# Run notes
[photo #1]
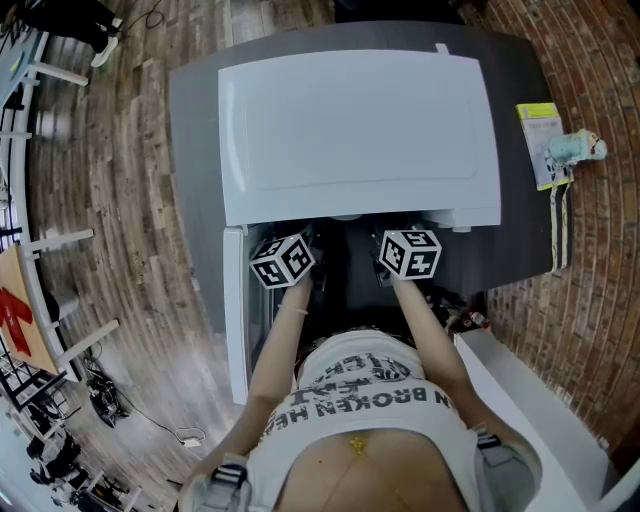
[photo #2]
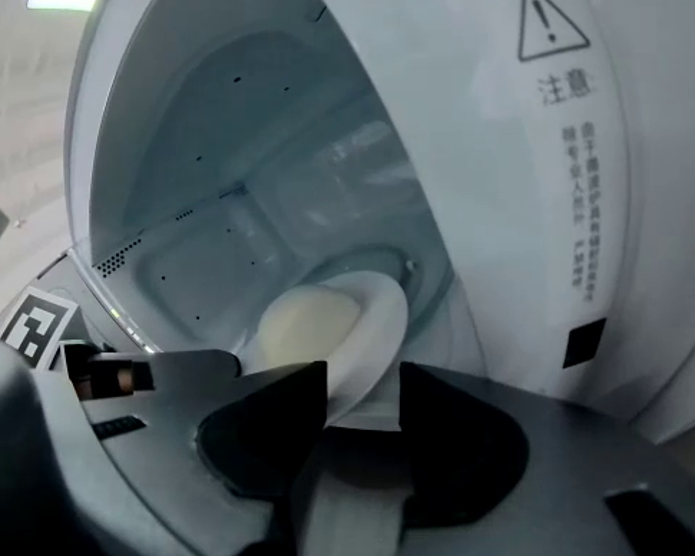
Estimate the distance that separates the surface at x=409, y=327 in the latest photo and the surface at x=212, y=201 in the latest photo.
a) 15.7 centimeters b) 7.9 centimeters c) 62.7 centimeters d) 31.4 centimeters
d
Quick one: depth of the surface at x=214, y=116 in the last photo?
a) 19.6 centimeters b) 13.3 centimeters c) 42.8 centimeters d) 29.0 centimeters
b
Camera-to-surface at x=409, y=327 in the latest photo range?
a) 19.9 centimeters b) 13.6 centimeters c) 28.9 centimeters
b
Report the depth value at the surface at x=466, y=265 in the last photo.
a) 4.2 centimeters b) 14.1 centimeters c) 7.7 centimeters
a
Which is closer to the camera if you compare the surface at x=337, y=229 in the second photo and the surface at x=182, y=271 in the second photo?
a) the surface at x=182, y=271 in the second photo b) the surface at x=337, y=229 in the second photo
a
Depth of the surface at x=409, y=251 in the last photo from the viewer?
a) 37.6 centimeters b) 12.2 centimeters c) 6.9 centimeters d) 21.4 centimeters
d
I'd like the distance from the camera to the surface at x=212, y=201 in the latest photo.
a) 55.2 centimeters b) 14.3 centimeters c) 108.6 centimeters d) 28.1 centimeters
d
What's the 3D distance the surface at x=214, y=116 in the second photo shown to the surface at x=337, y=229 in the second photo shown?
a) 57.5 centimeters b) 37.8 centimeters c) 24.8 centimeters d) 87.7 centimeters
c
